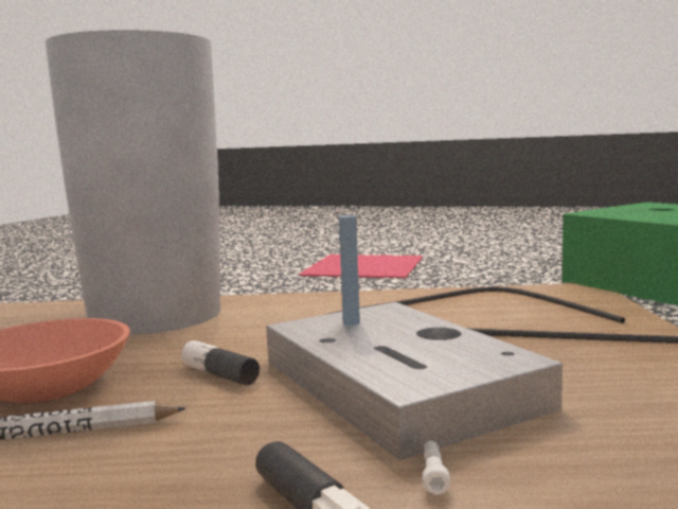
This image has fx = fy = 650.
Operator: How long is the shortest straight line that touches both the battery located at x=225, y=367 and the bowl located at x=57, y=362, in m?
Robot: 0.03
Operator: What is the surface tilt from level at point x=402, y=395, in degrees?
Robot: 0
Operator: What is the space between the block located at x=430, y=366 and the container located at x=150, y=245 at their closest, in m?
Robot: 0.10
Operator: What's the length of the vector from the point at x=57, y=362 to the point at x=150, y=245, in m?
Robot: 0.13
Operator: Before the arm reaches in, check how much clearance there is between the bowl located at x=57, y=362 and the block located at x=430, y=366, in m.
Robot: 0.07
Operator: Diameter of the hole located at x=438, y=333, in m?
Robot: 0.02
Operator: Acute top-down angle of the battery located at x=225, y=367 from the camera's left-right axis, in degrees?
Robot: 42
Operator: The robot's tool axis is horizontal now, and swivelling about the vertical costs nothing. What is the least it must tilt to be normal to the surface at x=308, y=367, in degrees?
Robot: 0
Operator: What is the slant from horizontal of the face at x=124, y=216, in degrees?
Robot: 87
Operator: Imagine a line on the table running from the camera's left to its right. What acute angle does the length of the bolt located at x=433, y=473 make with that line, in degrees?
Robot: 86
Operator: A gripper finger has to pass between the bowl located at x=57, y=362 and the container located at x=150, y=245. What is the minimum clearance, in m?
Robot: 0.05
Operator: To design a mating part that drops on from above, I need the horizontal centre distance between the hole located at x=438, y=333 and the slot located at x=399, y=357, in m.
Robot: 0.04
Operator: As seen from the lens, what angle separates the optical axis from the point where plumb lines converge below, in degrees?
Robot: 80
